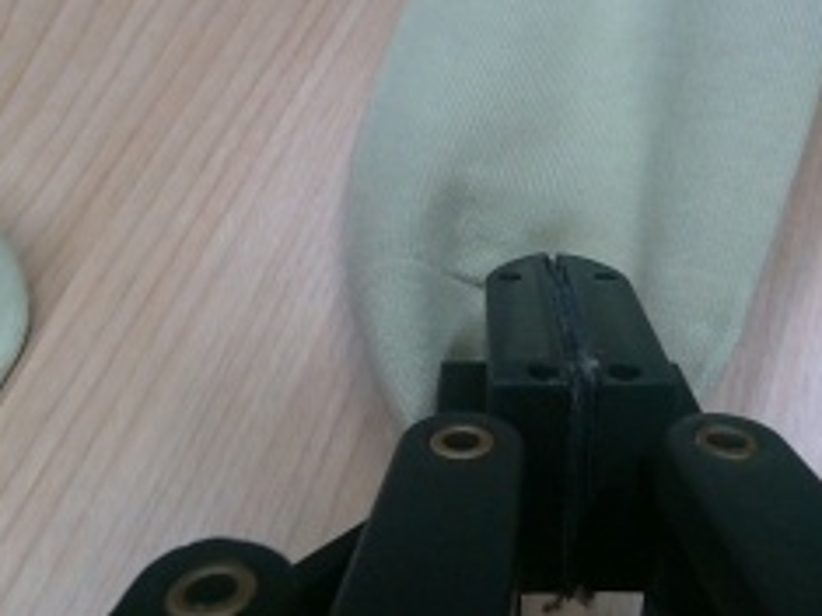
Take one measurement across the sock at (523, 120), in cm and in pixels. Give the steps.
Physical size ≈ 6.8 cm
Edge pixels: (376, 82), (788, 189)
Apparent size = √((788 - 376)² + (189 - 82)²) = 426 px
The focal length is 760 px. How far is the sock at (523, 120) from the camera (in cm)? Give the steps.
Distance = focal length × physical size / apparent size = 760 × 6.8 / 426 = 12.1 cm
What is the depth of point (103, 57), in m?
0.15
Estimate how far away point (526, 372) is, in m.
0.08
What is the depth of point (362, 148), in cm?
12.5
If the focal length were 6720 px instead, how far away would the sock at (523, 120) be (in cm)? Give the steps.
Distance = focal length × physical size / apparent size = 6720 × 6.8 / 426 = 107.3 cm
